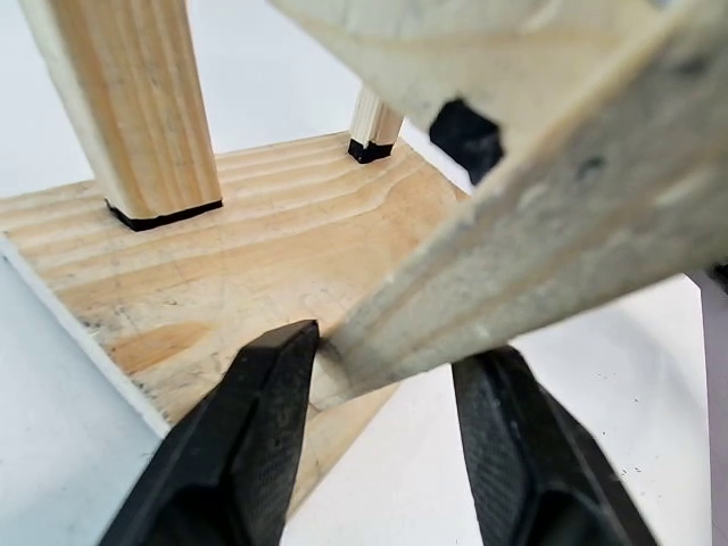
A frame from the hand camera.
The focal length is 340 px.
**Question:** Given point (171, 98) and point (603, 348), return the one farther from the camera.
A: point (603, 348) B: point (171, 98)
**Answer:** A

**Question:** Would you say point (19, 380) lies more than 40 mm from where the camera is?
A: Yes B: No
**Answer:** A

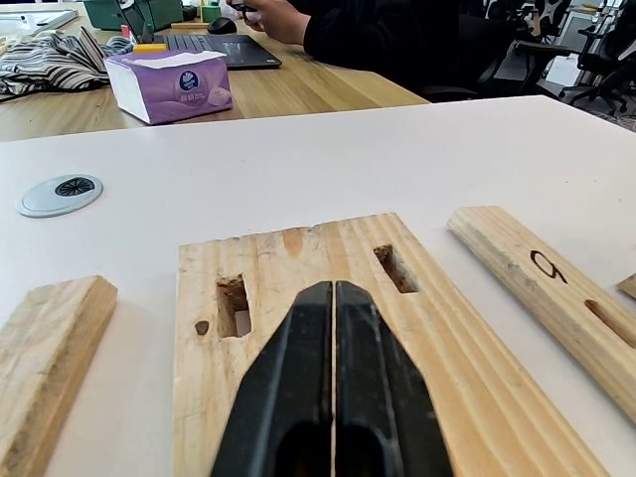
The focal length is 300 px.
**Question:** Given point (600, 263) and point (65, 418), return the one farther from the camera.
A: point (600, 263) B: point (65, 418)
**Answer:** A

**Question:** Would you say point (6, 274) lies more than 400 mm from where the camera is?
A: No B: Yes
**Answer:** A

